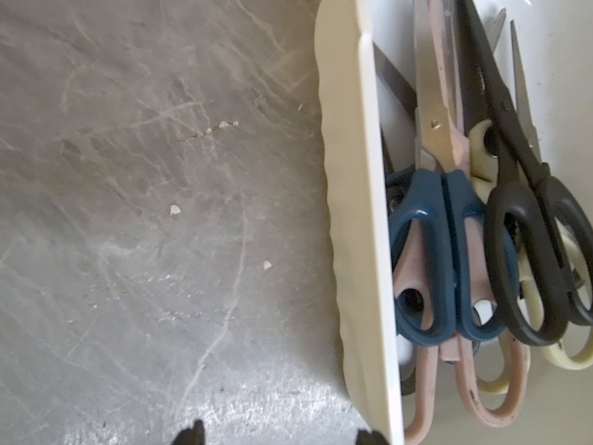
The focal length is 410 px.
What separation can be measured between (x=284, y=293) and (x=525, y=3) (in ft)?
0.637

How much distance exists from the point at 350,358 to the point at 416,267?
5.0 centimetres

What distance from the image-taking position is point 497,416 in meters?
0.184

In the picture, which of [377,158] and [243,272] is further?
[243,272]

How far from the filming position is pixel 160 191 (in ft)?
0.574

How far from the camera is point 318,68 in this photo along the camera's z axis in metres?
0.197

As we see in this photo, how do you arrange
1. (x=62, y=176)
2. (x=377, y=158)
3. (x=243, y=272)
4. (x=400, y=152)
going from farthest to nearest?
(x=400, y=152), (x=243, y=272), (x=62, y=176), (x=377, y=158)

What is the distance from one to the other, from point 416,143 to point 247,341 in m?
0.119

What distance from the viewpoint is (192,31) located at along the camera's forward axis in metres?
0.175

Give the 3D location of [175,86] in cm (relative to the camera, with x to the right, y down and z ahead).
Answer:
(-5.3, -5.6, 17.4)

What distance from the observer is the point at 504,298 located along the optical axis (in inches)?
7.05

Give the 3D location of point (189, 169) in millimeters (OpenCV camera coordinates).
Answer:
(-48, -22, 179)

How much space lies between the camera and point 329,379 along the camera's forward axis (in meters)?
0.210

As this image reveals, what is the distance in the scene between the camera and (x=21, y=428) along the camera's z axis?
0.162 m

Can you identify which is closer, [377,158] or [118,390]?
[377,158]

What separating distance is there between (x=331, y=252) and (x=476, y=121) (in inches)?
3.74

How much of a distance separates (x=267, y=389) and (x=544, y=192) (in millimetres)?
156

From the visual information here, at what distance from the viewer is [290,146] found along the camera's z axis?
0.194 metres

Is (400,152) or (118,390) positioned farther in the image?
(400,152)

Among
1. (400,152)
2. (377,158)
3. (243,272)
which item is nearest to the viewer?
(377,158)

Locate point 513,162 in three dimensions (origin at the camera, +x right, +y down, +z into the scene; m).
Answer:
(0.103, -0.027, 0.201)

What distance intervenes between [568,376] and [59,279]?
0.802ft

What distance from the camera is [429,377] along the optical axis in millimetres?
181
